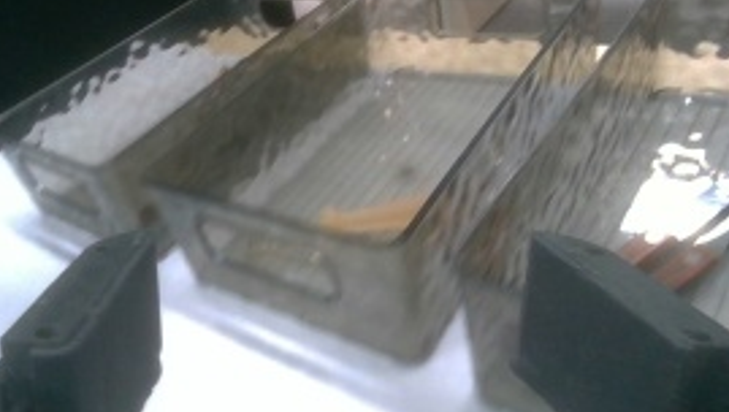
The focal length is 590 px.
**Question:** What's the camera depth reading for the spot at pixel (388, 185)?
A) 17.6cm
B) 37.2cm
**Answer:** B)

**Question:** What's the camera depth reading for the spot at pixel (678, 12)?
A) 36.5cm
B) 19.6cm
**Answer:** A)

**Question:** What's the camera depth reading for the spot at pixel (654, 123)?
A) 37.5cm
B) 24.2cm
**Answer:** A)

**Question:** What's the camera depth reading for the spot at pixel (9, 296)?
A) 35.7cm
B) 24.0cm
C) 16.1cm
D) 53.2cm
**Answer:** A)

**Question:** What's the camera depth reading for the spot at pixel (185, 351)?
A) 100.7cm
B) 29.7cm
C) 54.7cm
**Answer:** B)

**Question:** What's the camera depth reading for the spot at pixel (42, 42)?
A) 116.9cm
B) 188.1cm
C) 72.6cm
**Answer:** A)

